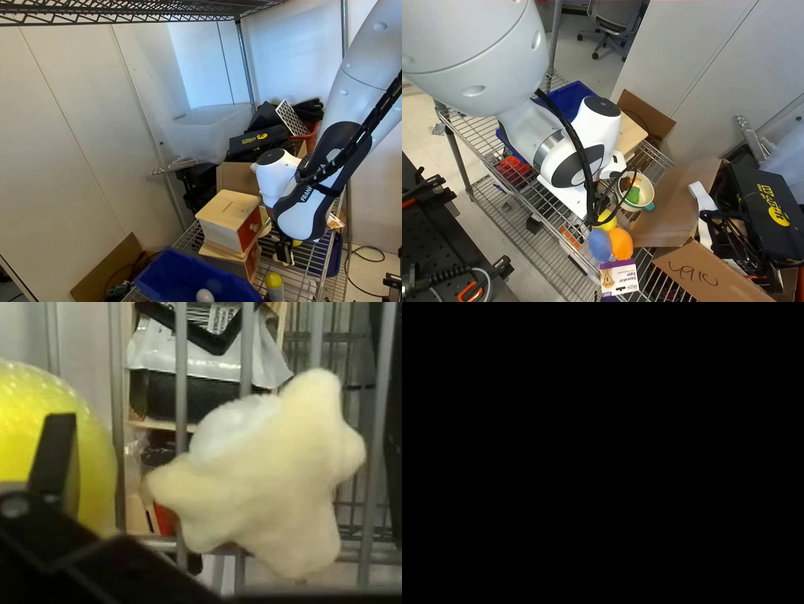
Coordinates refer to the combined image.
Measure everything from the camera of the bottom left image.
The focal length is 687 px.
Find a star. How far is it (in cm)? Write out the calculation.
Location: (276, 485)
Endpoints: (180, 525), (365, 450)
Span in pixels = √((365 - 180)² + (525 - 450)²) = 200 px
Real span ≈ 5.8 cm
Distance = focal length × real span / span in pixels = 687 × 5.8 / 200 = 19.9 cm
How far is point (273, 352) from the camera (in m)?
0.567
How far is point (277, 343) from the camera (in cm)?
57.2
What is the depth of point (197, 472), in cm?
18.9
